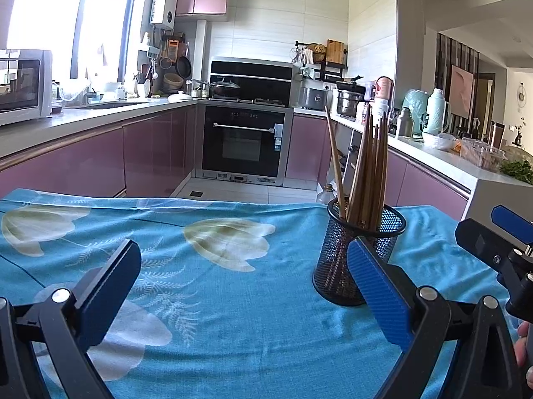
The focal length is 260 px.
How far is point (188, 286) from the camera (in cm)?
25.8
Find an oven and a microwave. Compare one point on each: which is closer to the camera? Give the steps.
Oven: at (244, 138), depth ≈ 249.4 cm
Microwave: at (32, 91), depth ≈ 63.7 cm
Depths: 63.7 < 249.4
Closer to the camera: microwave
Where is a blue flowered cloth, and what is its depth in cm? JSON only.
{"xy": [223, 344], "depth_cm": 19.0}
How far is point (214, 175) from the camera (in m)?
2.630
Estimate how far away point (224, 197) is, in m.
2.270
